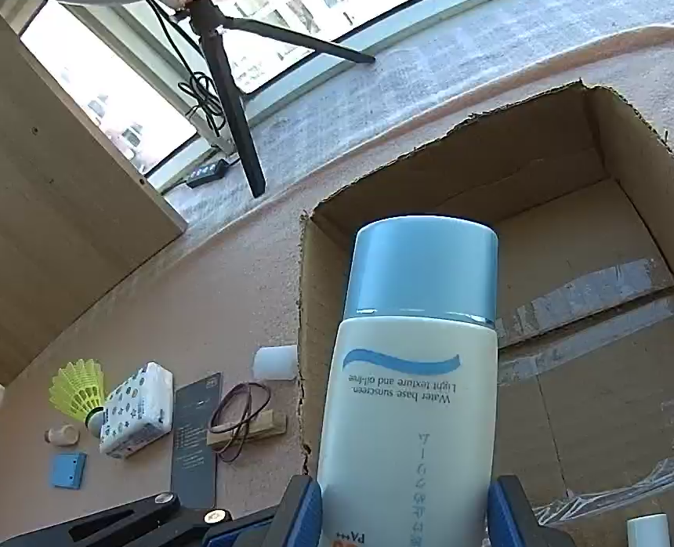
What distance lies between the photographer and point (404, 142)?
36.2 cm

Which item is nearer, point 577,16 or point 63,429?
point 577,16

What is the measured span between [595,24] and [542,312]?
0.961 ft

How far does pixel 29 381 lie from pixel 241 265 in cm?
49.7

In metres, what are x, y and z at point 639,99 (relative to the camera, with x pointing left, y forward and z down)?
(-0.187, 0.256, -0.124)

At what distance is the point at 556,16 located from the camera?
37.0 cm

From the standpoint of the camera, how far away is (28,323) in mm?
612

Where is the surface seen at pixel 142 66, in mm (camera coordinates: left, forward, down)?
(215, 465, -232)

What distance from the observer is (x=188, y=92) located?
490 millimetres

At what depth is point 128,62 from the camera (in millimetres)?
461

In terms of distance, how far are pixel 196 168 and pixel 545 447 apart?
0.513 m

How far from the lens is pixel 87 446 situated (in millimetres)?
412

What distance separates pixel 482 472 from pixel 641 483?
9.1 cm

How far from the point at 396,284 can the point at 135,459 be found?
12.63 inches

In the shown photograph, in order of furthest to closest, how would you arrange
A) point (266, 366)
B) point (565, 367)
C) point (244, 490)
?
point (266, 366) > point (244, 490) > point (565, 367)

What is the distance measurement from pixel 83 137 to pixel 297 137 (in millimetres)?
223

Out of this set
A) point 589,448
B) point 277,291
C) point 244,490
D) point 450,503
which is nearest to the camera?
point 450,503

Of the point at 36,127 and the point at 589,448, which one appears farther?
the point at 36,127

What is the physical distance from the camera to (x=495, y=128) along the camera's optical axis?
22.2 cm

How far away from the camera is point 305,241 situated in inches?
9.60

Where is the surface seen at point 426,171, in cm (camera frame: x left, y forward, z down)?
(-4.4, 24.2, -5.3)

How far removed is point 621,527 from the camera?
0.454 feet

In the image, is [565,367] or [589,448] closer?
[589,448]
